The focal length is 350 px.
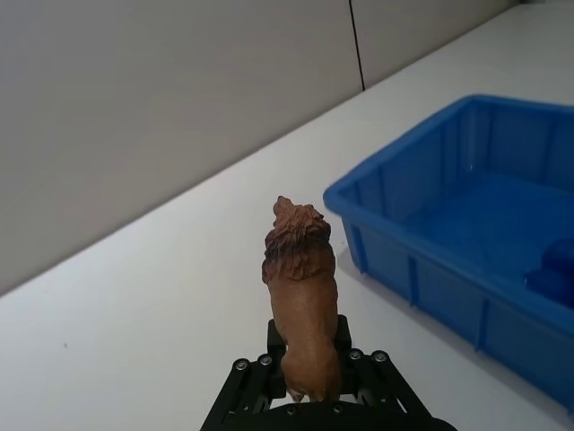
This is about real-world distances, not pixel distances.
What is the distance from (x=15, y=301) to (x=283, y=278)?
343 millimetres

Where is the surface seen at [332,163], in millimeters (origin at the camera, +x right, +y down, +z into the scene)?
(51, -53, 409)

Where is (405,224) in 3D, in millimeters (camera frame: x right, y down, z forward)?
(97, 11, 293)

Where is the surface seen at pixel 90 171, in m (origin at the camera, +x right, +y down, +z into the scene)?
(-0.216, -0.043, 0.383)

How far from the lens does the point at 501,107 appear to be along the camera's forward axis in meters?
0.278

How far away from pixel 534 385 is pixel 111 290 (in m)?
0.329

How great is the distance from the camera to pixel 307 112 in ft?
1.710

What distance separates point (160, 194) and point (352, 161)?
237 mm

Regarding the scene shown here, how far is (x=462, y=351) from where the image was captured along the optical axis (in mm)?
205

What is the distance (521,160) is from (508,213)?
0.049 m

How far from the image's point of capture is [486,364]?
0.644ft

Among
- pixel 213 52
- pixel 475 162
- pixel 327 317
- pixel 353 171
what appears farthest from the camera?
pixel 213 52

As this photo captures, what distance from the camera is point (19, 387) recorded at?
267 millimetres

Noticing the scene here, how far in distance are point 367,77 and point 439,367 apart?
1.542ft

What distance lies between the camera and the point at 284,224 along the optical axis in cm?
16.2

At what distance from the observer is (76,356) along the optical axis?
10.91 inches

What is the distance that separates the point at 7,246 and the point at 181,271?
0.198 meters

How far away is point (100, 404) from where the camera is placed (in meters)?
0.238

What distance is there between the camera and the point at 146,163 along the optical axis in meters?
0.416

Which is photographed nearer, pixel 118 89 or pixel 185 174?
pixel 118 89

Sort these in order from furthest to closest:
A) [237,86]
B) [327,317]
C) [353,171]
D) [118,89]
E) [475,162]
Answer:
[237,86]
[118,89]
[475,162]
[353,171]
[327,317]

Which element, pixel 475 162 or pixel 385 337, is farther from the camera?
pixel 475 162
